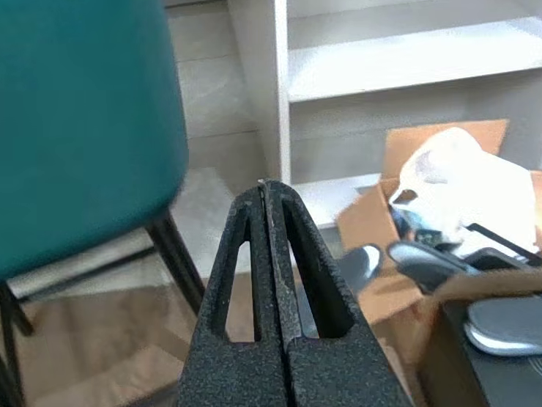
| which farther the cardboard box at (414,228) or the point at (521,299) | the cardboard box at (414,228) |
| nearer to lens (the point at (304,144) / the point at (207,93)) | the point at (304,144) |
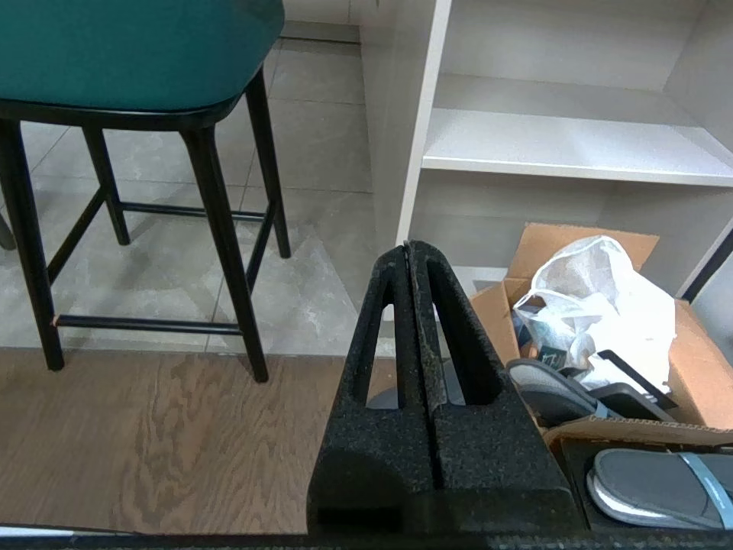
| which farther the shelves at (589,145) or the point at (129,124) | the shelves at (589,145) |
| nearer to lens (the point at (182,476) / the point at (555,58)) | the point at (182,476) |
